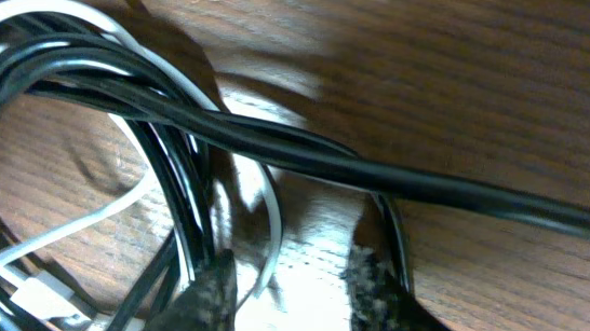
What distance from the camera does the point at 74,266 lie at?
0.116 meters

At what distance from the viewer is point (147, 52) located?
8.1 cm

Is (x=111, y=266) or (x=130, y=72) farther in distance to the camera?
(x=111, y=266)

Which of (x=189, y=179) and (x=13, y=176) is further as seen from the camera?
(x=13, y=176)

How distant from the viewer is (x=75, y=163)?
0.327 ft

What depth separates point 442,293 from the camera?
0.310ft

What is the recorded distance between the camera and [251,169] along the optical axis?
0.294ft

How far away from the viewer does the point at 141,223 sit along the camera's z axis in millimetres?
105

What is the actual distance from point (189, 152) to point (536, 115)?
0.258ft

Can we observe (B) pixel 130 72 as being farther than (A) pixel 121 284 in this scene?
No

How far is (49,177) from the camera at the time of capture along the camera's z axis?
4.07 inches

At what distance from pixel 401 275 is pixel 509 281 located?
2.7 centimetres

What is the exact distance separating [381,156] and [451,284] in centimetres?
4.0

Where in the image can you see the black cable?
(299, 142)

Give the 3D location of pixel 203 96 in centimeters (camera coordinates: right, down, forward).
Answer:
(-2.2, -1.7, 8.5)

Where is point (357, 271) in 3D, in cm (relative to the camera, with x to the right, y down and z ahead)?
(1.6, 2.7, 9.1)

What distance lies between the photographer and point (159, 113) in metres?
0.076

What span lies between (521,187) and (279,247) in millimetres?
61
